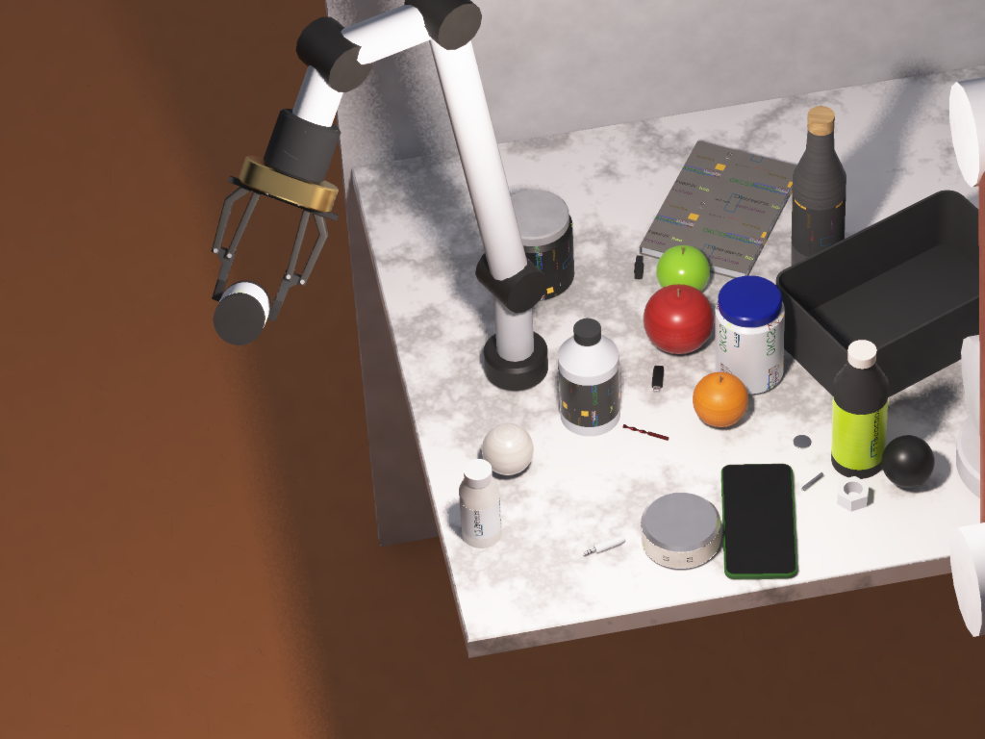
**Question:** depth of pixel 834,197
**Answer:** 4.18 m from the camera.

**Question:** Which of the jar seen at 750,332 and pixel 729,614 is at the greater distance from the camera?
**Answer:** The farther one is pixel 729,614.

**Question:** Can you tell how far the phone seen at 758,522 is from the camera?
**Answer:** About 4.02 m.

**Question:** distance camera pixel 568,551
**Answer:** About 4.01 m from the camera.

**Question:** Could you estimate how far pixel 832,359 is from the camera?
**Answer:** It's roughly 4.11 m from the lens.

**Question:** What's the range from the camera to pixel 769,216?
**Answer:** It's 4.34 m away.

